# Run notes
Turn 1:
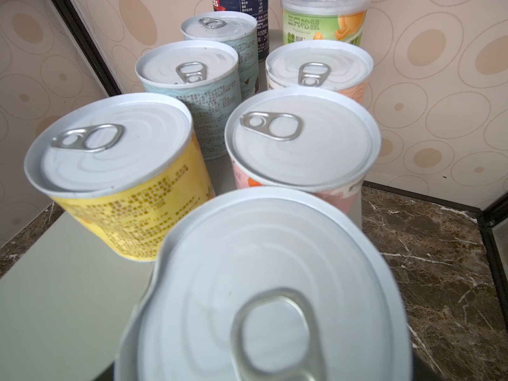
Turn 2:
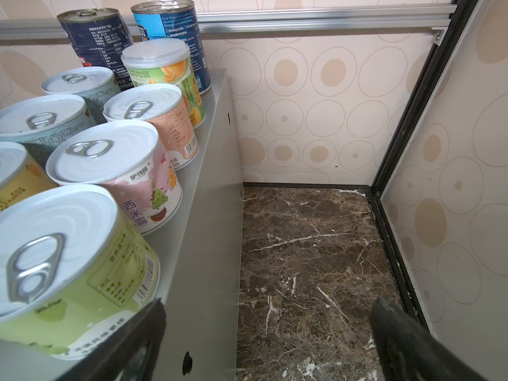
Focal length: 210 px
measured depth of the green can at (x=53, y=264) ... 10.6 centimeters
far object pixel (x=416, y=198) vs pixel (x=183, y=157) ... pixel (x=416, y=198)
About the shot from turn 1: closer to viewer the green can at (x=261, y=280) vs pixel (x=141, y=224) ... the green can at (x=261, y=280)
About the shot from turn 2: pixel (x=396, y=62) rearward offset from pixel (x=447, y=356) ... 39.7 centimeters
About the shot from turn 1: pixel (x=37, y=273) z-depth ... 13.7 centimeters
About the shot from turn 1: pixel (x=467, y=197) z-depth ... 52.8 centimeters
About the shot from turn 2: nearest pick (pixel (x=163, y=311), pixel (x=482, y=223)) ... pixel (x=163, y=311)
